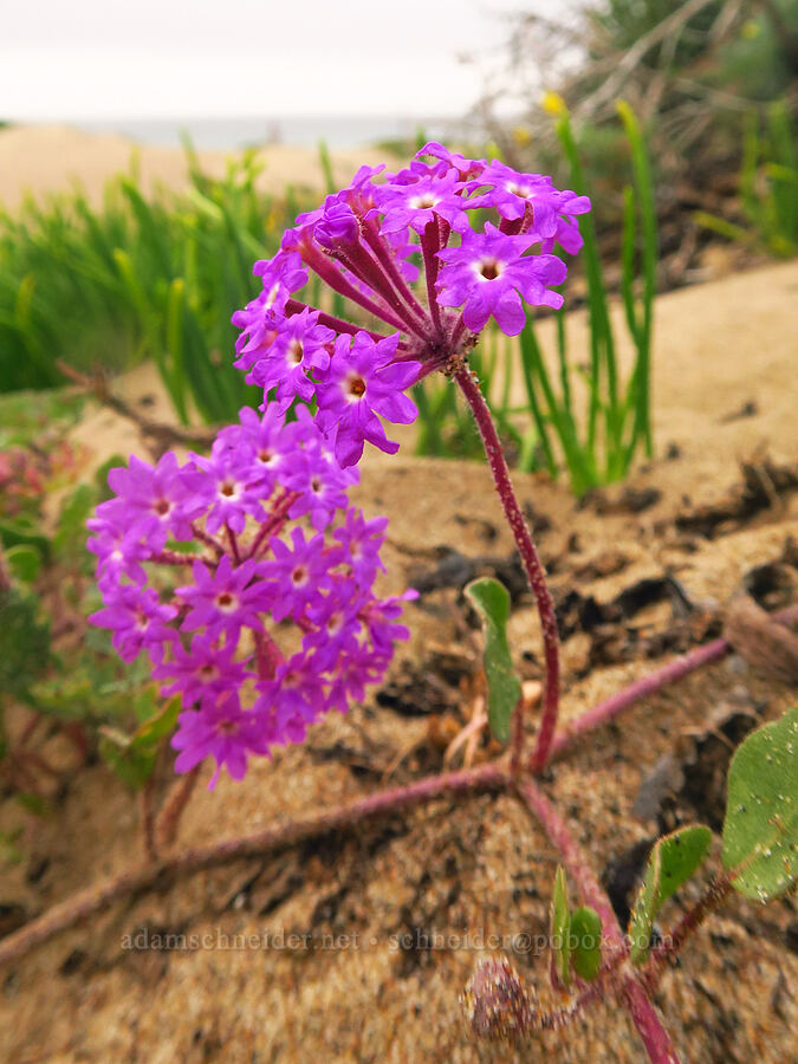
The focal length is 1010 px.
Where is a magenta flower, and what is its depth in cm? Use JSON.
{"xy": [245, 586], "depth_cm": 15.7}
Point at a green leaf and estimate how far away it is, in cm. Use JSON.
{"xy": [495, 653], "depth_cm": 14.9}
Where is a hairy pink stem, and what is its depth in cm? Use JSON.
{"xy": [529, 562], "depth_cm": 15.0}
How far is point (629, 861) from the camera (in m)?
0.161
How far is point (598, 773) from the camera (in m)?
0.178
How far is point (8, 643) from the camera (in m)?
0.207
